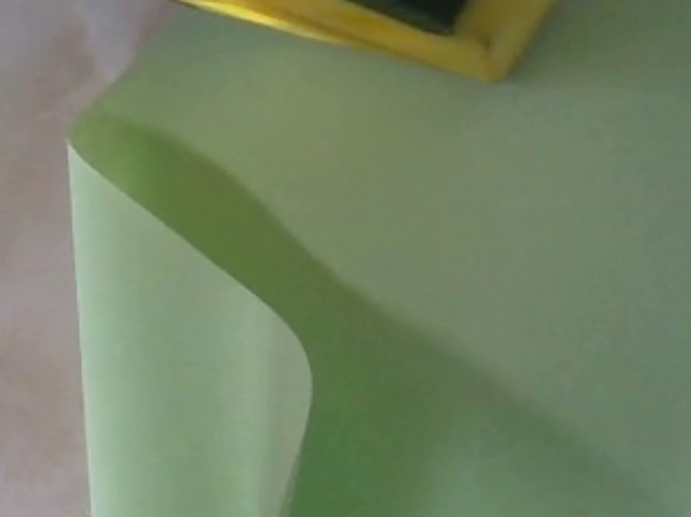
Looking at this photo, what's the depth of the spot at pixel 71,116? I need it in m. 0.133 metres
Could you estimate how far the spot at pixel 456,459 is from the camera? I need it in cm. 9.9 centimetres
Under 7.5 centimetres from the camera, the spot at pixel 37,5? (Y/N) N
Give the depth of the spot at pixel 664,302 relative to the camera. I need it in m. 0.097 metres
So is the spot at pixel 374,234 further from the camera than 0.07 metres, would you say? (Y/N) Y
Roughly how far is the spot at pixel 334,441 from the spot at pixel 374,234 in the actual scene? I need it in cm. 2.5 centimetres
